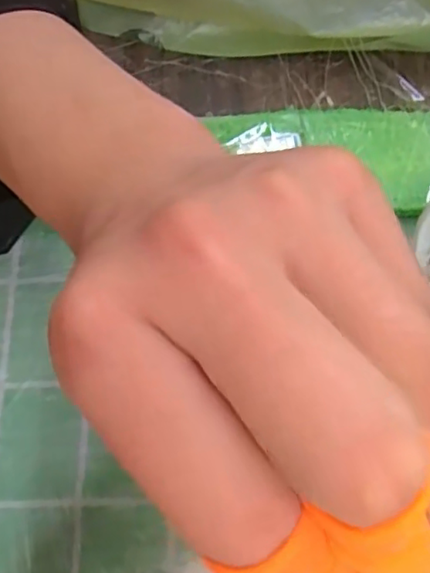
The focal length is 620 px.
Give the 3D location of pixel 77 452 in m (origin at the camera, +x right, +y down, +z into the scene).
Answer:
(-0.059, 0.069, 0.284)

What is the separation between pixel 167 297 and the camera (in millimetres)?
114

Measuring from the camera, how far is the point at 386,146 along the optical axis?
1.003 ft

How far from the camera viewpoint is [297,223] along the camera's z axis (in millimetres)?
120

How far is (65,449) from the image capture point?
284mm

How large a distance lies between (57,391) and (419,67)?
25.7 centimetres

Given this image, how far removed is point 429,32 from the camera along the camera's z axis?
1.005 ft

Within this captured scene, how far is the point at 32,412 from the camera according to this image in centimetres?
28.7

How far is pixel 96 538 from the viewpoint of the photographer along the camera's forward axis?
0.904ft

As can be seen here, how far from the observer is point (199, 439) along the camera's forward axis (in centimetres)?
11.0

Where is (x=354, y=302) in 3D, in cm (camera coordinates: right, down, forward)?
(2.6, 0.2, 11.4)

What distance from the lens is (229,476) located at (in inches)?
4.27

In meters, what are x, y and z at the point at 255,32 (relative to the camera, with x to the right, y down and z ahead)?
(0.022, -0.138, 0.314)

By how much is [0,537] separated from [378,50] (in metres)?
0.30

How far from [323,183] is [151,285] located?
0.04 meters
